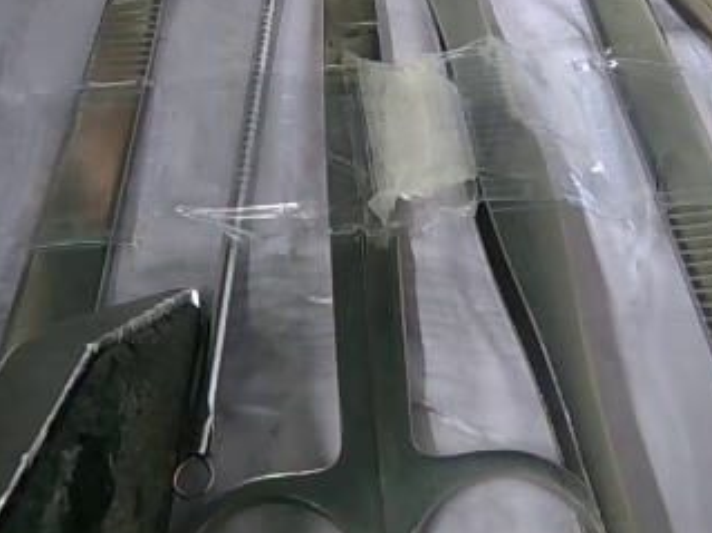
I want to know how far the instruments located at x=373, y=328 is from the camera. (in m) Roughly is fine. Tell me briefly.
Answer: Somewhere near 0.10 meters.
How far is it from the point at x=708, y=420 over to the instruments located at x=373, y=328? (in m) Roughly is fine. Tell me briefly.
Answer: About 0.04 meters.
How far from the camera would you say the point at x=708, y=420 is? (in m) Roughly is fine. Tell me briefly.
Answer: 0.09 meters from the camera.
